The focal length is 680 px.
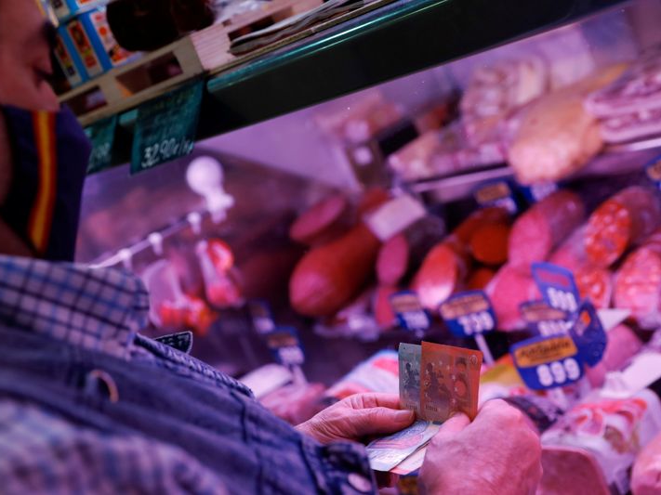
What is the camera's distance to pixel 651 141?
2.07m

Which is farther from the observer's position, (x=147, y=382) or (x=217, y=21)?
(x=217, y=21)

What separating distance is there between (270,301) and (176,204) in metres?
0.60

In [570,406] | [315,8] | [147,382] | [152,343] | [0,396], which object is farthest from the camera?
[570,406]

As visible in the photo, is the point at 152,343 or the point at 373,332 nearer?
the point at 152,343

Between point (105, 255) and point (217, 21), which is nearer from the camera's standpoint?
point (217, 21)

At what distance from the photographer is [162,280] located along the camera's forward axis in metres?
2.89

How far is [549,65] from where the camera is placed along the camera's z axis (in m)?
2.53

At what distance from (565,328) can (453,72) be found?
2.97ft

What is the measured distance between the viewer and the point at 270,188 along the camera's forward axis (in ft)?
9.85

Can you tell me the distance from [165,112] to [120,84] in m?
0.25

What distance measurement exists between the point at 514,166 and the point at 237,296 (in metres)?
1.23

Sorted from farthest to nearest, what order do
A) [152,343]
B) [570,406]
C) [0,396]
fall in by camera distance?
[570,406], [152,343], [0,396]

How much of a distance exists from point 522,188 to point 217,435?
1857 mm

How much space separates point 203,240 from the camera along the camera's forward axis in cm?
292

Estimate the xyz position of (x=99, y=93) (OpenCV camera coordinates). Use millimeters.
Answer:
(-709, -475, 2085)

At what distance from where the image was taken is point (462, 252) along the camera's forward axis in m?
2.43

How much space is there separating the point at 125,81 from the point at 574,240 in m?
1.46

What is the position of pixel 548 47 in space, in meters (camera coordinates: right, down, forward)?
(0.78, -0.71, 2.44)

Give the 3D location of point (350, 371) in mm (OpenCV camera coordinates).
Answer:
(68, 432, 2380)

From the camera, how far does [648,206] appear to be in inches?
82.5

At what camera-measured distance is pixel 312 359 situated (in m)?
2.51

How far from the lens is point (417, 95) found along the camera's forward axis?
174 centimetres
